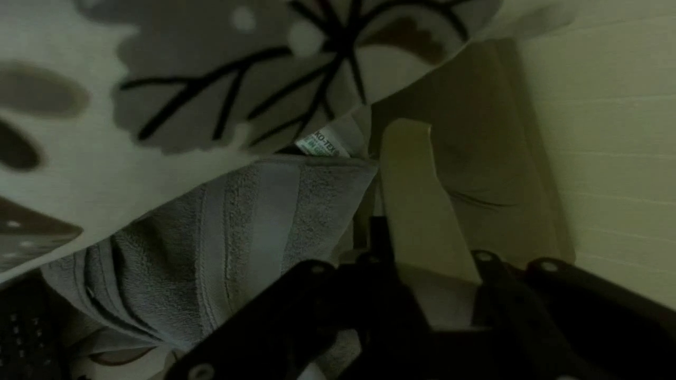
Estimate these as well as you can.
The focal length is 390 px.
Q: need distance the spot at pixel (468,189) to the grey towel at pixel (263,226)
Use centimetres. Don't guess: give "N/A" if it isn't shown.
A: 21.8 centimeters
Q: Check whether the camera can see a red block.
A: no
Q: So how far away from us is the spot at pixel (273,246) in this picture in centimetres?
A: 26.8 centimeters
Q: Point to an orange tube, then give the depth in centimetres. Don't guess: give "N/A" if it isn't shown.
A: N/A
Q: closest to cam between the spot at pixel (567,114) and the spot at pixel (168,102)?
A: the spot at pixel (168,102)
